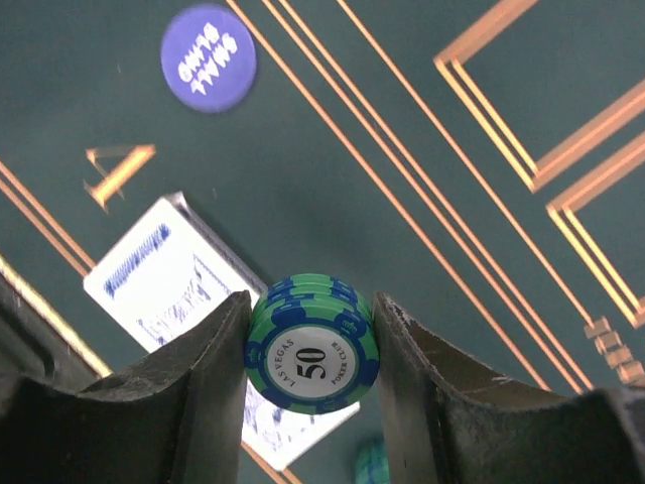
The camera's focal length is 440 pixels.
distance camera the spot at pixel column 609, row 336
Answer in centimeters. Around 23.0 cm.
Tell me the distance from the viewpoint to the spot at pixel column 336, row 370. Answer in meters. Around 0.125 m.
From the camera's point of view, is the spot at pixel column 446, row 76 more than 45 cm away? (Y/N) N.
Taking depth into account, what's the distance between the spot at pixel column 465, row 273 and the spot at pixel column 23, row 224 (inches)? Around 9.5 in.
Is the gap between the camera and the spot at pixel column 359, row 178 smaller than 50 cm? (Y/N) Y.
